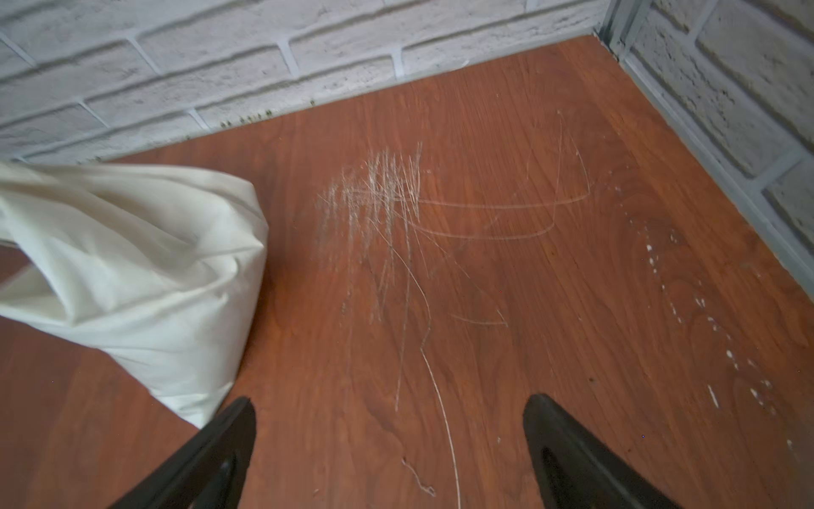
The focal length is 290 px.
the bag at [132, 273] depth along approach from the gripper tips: 9.4 cm
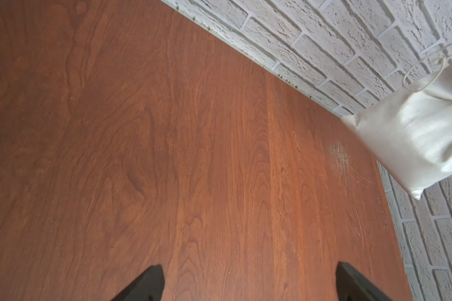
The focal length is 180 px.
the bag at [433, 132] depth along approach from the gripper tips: 20.4 cm
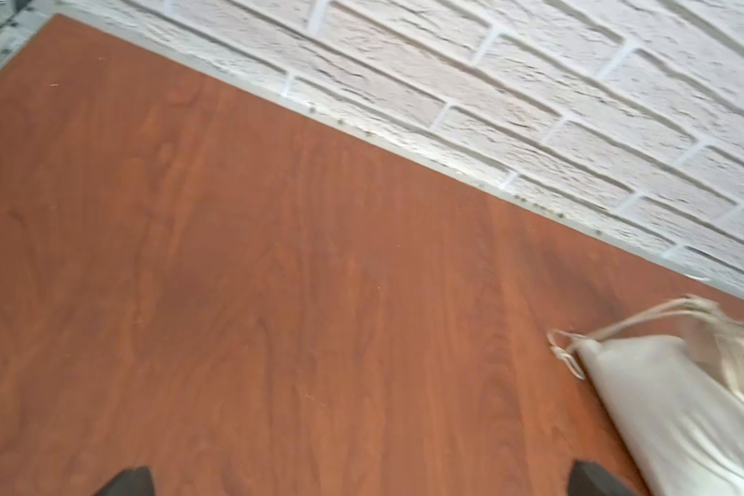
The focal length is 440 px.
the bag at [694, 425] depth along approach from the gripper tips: 20.7 cm
